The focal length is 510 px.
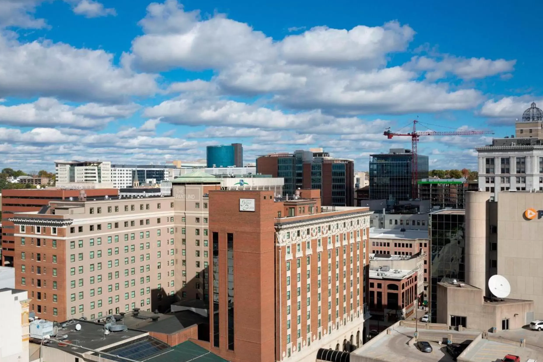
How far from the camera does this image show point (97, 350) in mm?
70462

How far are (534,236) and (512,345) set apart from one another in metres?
18.0

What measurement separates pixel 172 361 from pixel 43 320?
19.2 metres

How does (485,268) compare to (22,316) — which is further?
(485,268)

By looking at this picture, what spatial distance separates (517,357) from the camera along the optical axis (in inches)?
2237

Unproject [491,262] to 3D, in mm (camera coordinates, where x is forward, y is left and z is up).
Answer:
(78319, -33500, -12373)

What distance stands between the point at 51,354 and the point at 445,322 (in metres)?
54.4

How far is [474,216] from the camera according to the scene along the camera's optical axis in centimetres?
7801

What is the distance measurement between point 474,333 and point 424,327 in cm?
706

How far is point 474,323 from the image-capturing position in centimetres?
7182

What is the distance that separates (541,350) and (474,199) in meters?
23.8

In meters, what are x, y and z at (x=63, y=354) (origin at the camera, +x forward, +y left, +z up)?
(67.88, 27.01, -22.59)

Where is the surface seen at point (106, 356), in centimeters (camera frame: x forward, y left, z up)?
(6837, 2162, -2298)

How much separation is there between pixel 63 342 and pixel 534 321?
66.1m

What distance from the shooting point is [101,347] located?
2831 inches

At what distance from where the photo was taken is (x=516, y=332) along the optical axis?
69946 mm

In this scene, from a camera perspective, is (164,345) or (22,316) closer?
(22,316)

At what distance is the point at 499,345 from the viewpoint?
63917 millimetres

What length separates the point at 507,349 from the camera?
6210 cm

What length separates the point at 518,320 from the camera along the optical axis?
72.1m
